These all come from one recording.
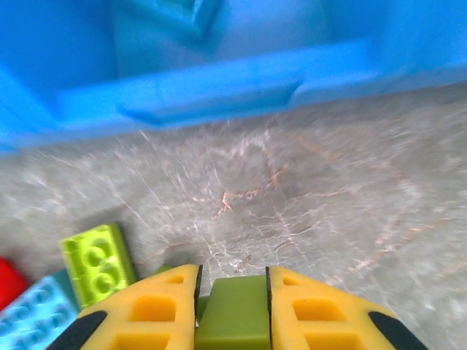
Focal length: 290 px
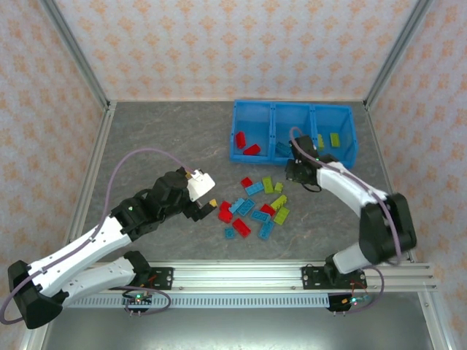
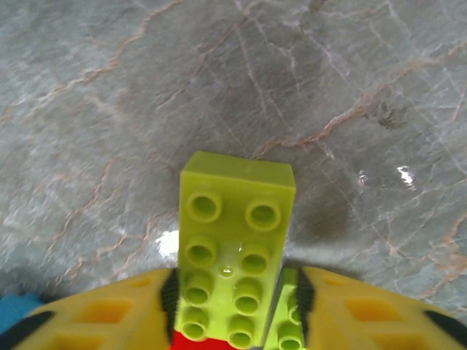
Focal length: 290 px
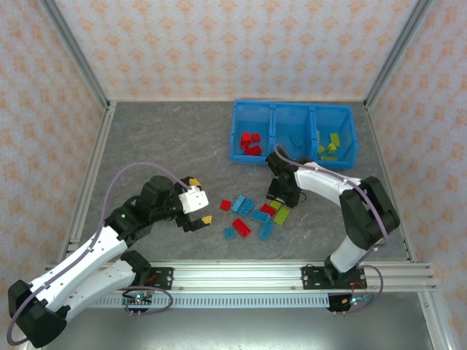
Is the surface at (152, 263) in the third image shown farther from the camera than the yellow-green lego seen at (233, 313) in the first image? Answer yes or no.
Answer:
Yes.
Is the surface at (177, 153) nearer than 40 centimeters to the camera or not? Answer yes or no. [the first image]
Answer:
Yes.
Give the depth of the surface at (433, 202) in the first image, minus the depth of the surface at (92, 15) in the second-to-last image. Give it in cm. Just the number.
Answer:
6.9
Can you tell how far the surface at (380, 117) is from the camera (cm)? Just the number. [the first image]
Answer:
15.7
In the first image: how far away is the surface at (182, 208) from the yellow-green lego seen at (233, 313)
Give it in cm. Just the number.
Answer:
10.3
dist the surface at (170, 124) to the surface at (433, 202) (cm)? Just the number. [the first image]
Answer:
14.6
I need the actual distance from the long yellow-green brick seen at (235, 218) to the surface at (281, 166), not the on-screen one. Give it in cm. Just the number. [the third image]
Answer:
2.4
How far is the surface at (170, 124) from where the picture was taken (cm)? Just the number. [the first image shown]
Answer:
14.5
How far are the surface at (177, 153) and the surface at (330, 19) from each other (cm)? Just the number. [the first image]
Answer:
11.3
